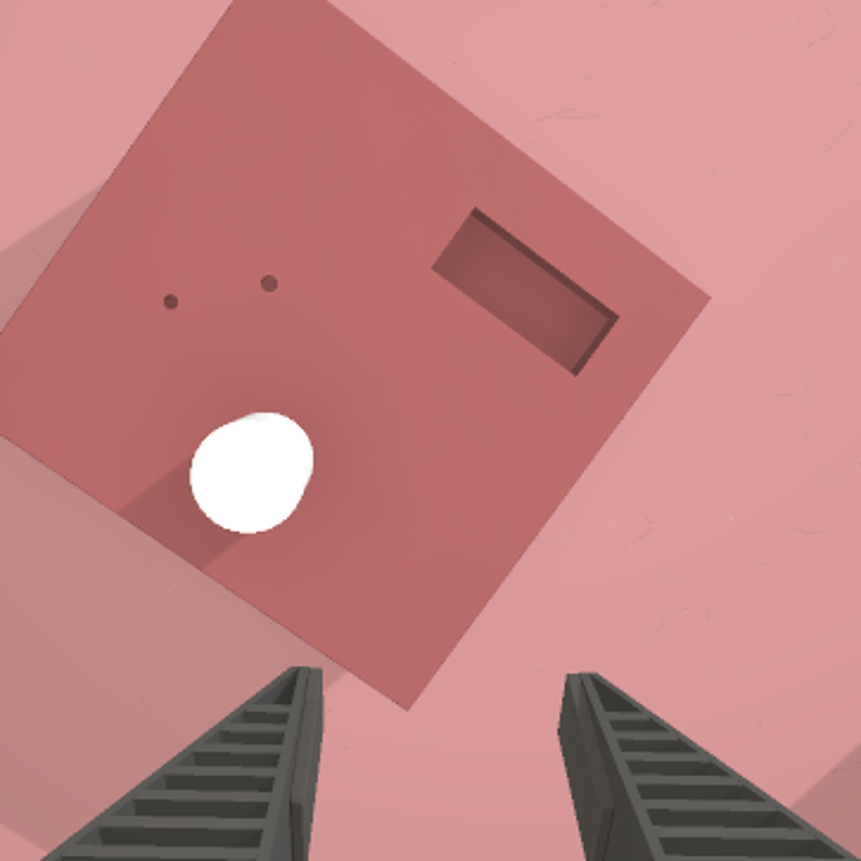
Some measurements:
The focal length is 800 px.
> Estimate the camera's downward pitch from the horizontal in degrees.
about 83°
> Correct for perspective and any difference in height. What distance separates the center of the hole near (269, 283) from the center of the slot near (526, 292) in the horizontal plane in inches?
about 3.1 in
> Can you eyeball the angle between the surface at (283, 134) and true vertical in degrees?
about 90°
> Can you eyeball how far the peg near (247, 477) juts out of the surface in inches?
about 1.5 in
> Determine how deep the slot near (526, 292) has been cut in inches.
about 0.4 in
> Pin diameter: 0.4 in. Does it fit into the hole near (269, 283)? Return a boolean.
false
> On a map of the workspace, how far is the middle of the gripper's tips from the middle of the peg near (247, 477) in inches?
about 2.1 in
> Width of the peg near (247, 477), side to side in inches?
about 1.1 in
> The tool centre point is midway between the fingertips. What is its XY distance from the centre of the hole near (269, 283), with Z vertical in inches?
about 3.7 in
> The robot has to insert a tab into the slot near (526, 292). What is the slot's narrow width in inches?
about 0.9 in
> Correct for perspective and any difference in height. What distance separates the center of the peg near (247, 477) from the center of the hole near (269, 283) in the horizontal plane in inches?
about 2.1 in
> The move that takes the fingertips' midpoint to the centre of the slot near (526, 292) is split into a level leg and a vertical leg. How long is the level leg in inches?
about 3.5 in
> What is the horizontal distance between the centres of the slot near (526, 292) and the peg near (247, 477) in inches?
about 3.7 in
